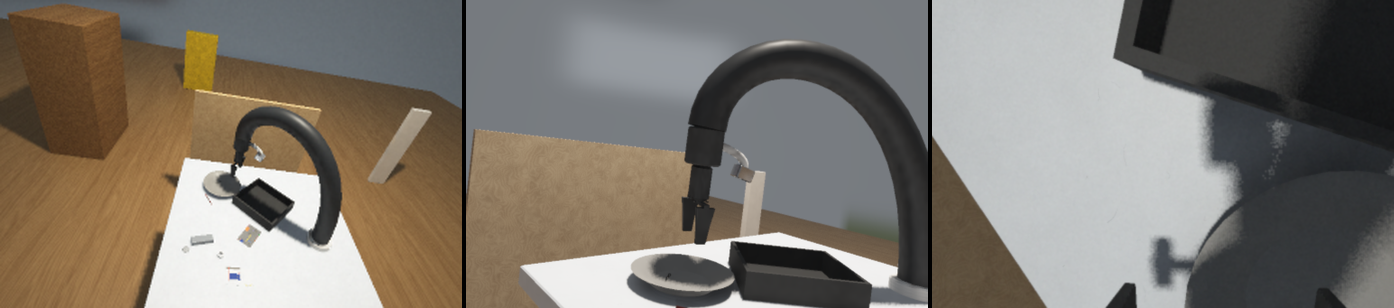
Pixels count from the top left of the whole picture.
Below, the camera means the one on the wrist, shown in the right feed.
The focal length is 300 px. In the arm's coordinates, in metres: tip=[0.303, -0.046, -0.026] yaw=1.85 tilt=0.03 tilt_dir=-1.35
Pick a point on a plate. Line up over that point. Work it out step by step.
Plate: pixel (1347, 252)
Going straight down, the gripper lands at: (1224, 255)
Offset right in the image ≈ 0.068 m
Offset up in the image ≈ -0.001 m
Image right, in the arm's axes = (cos(yaw), sin(yaw)) = (cos(1.85), sin(1.85)) = (-0.276, 0.961)
Image up, in the arm's axes = (-sin(yaw), cos(yaw)) = (-0.961, -0.276)
Move = offset right * image right + offset up * image up = 0.068 * (-0.276, 0.961) + (-0.001) * (-0.961, -0.276) = (-0.018, 0.066) m
New position = tip + move = (0.303, -0.046) + (-0.018, 0.066) = (0.285, 0.020) m
Distance to move = sqrt((-0.018)^2 + 0.066^2) = 0.068 m
Lined up before moving (within 0.02 m)? 0.068 >= 0.02, so no
